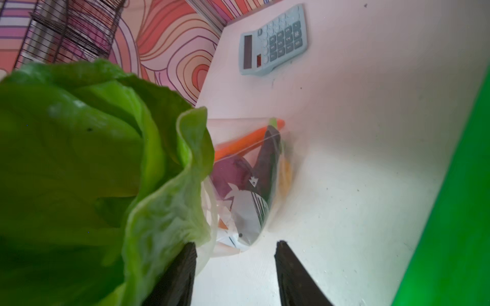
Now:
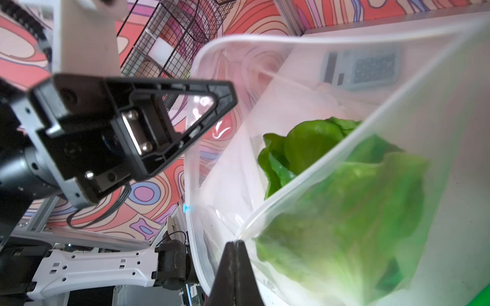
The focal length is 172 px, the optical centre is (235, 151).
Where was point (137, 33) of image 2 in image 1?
[12, 61]
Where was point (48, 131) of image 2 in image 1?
out of view
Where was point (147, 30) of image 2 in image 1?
[25, 54]
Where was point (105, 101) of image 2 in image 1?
moved
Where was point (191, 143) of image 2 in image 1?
moved
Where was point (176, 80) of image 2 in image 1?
moved
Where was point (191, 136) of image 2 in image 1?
moved
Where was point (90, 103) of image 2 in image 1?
moved
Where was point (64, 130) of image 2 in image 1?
moved
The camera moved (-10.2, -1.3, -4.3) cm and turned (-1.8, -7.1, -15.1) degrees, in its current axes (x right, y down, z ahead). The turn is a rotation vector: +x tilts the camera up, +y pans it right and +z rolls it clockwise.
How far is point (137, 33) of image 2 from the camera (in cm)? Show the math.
In image 1: (12, 61)
Lens distortion: small, but non-square pixels can throw off triangulation
Depth by eye ≈ 44.9 cm
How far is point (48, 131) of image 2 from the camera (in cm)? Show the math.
In image 1: out of view, so can't triangulate
Depth by eye ≈ 8.9 cm
